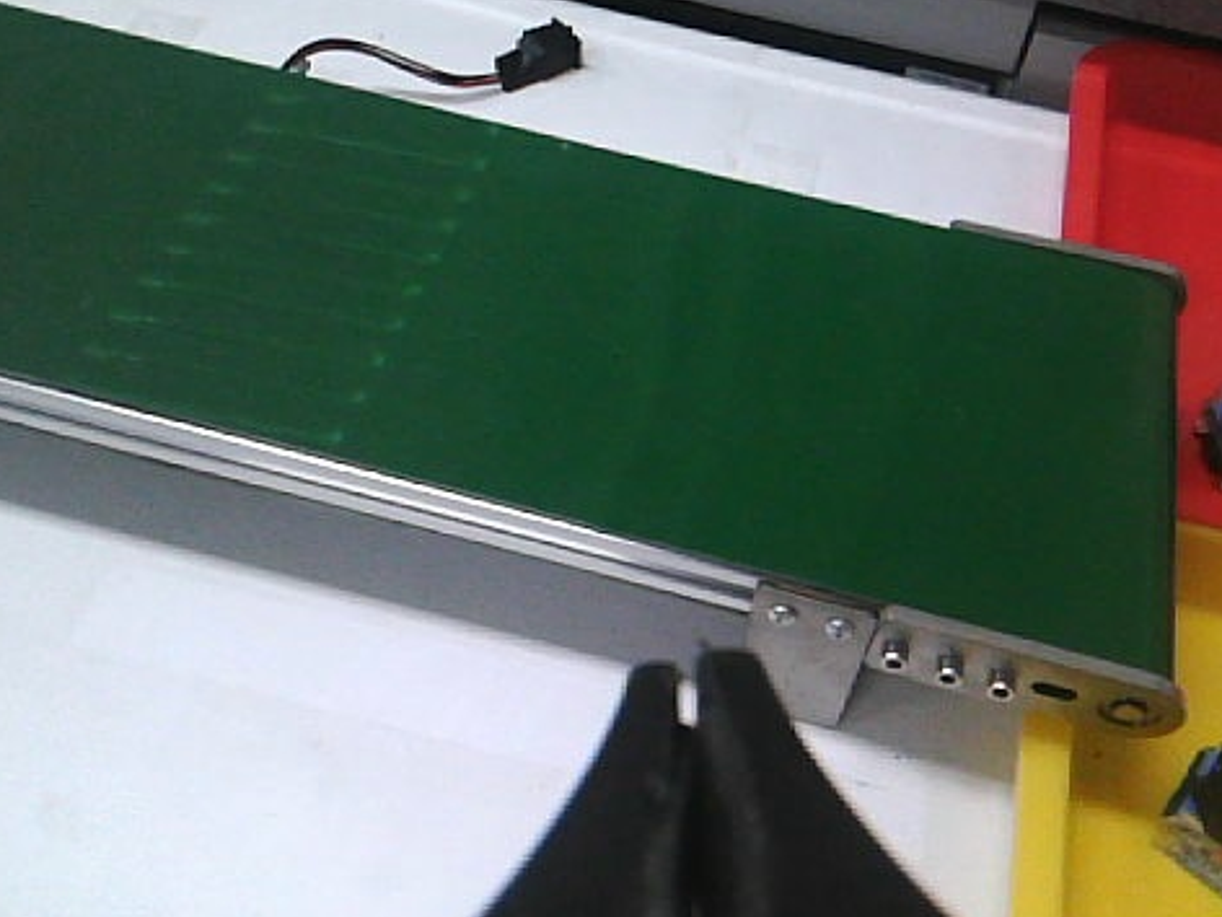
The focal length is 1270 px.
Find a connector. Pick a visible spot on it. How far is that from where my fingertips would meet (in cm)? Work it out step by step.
Where the fingertips would meet: pixel (714, 760), depth ≈ 11.7 cm
Connector: pixel (550, 50), depth ≈ 56.4 cm
Forward = object depth - fingertip depth = 56.4 - 11.7 = 44.7 cm
Right of the fingertips ≈ -6.1 cm
Down from the fingertips ≈ -19.1 cm
Total distance = √(forward² + right² + down²) = √(44.7² + (-6.1)² + (-19.1)²) = 49.0 cm
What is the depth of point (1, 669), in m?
0.380
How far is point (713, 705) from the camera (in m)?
0.102
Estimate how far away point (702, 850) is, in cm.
9.2
